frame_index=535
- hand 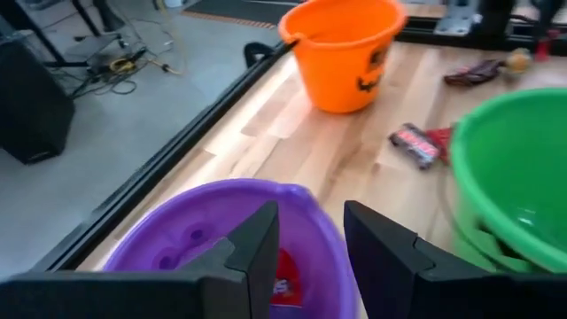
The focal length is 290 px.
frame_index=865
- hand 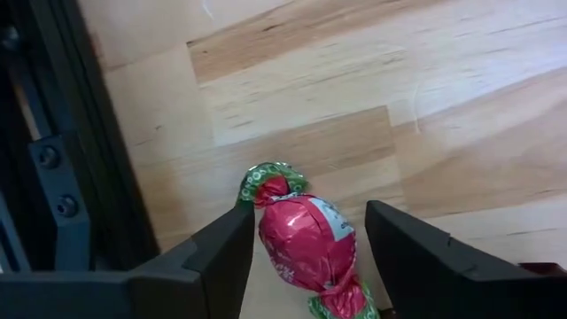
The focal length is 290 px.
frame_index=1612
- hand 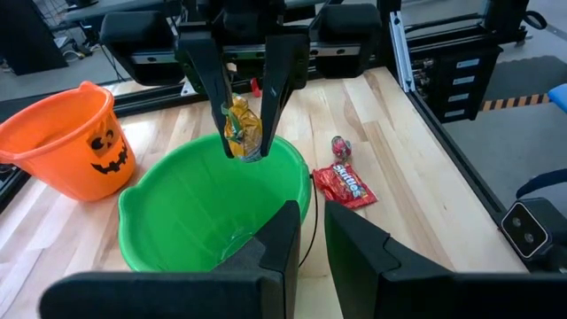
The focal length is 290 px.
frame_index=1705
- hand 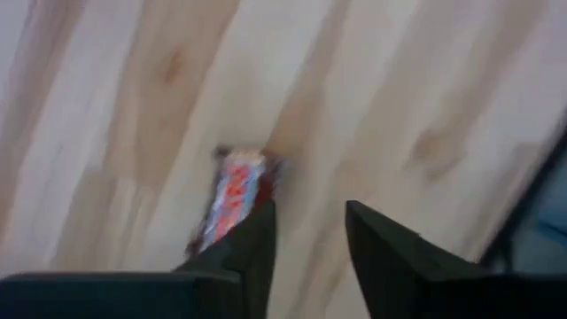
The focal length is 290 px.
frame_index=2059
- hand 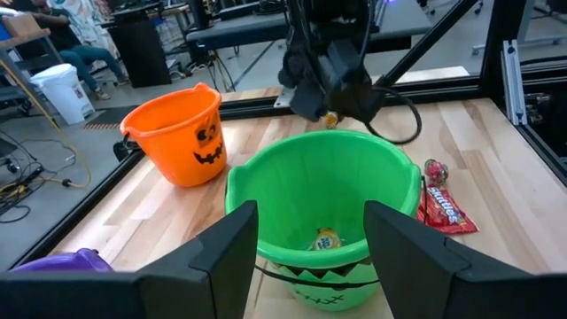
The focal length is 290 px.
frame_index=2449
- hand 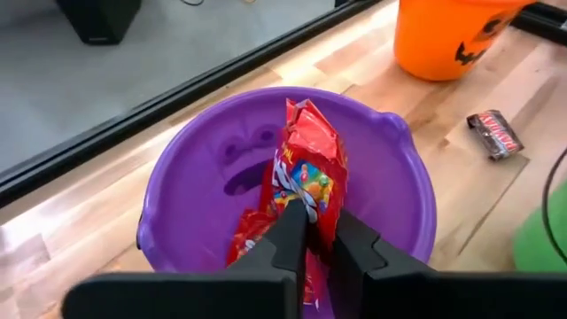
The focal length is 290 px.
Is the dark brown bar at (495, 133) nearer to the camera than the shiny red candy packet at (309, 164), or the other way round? Of the shiny red candy packet at (309, 164) and the dark brown bar at (495, 133), the camera is closer to the shiny red candy packet.
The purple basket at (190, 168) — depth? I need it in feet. The distance between the lens and the purple basket at (190, 168) is 0.7 ft.
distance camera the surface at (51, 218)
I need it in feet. The depth of the surface at (51, 218) is 1.0 ft.
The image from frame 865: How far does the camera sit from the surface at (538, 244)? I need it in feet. From where the picture was taken, the surface at (538, 244) is about 0.3 ft away.
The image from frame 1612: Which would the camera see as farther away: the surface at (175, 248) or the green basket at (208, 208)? Measured from the camera, the farther of the surface at (175, 248) and the green basket at (208, 208) is the green basket at (208, 208).
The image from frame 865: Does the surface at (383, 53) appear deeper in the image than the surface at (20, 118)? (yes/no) no
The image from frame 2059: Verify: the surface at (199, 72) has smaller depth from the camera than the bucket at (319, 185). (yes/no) no
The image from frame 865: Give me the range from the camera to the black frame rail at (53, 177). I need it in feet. The range from the camera to the black frame rail at (53, 177) is 0.4 ft.
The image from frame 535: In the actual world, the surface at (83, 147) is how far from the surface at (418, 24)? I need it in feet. The estimated distance from the surface at (418, 24) to the surface at (83, 147) is 7.1 ft.
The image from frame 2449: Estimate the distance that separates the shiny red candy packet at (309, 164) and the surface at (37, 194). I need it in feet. The estimated distance from the surface at (37, 194) to the shiny red candy packet at (309, 164) is 1.2 ft.
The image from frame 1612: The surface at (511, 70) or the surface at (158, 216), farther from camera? Of the surface at (511, 70) and the surface at (158, 216), the one sitting further away is the surface at (511, 70).
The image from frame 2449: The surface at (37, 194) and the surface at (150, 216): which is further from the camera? Between the surface at (37, 194) and the surface at (150, 216), the more distant from the lens is the surface at (37, 194).
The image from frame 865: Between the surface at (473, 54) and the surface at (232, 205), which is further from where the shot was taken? Between the surface at (232, 205) and the surface at (473, 54), the more distant from the lens is the surface at (232, 205).
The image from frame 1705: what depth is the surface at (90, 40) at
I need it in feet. The camera sees the surface at (90, 40) at a depth of 0.5 ft.
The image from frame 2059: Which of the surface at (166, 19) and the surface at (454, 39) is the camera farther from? When the surface at (166, 19) and the surface at (454, 39) are compared by camera distance, the farther is the surface at (166, 19).
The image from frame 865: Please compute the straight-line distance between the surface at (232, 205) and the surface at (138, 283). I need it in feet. A string stretched from the surface at (232, 205) to the surface at (138, 283) would measure 0.3 ft.
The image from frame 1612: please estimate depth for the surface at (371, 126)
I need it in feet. The surface at (371, 126) is at a depth of 1.5 ft.
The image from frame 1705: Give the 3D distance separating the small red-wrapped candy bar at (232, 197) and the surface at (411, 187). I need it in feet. In the real scene, the small red-wrapped candy bar at (232, 197) and the surface at (411, 187) are separated by 0.4 ft, point to point.
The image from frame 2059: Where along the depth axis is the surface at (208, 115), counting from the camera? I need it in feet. The camera is separated from the surface at (208, 115) by 1.4 ft.
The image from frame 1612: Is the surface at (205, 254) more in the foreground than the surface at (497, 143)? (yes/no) yes
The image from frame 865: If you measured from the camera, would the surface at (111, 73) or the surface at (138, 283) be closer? Of the surface at (111, 73) and the surface at (138, 283), the camera is closer to the surface at (138, 283).
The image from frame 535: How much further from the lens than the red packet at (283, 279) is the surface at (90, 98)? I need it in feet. Along the optical axis, the surface at (90, 98) is offset behind the red packet at (283, 279) by 7.1 ft.
